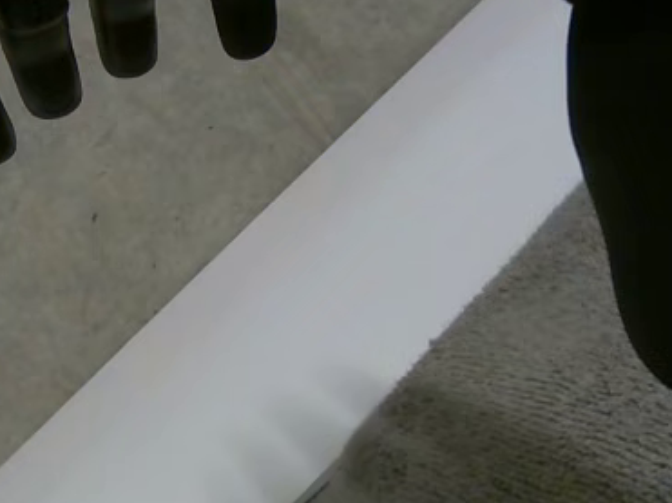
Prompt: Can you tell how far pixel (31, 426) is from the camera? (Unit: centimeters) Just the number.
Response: 59.7

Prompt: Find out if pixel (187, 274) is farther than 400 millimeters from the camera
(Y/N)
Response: Y

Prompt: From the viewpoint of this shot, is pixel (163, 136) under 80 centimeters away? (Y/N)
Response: Y

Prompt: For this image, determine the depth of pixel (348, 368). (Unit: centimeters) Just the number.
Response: 32.5

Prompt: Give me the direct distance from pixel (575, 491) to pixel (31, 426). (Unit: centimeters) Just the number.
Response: 53.7

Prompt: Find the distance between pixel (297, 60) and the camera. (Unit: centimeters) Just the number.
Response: 67.1

